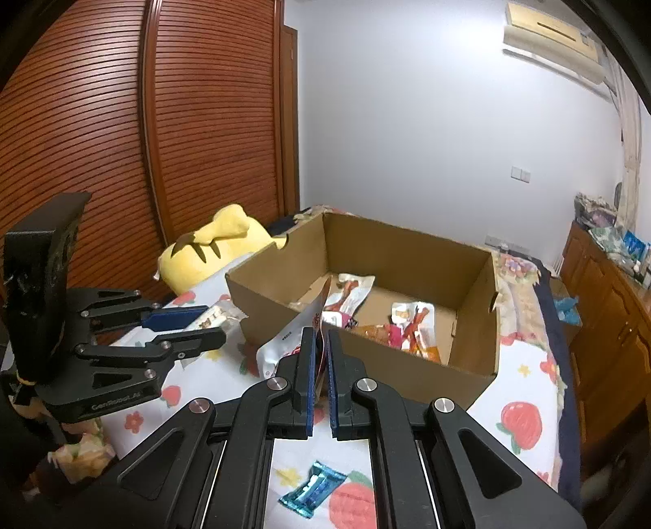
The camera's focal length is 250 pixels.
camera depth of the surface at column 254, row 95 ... 37 inches.
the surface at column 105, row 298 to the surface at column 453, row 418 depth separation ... 4 inches.
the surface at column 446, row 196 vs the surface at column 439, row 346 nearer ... The surface at column 439, row 346.
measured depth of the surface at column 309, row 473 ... 8 inches.
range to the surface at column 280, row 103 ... 42 inches.
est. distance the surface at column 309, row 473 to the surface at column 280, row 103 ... 55 inches.
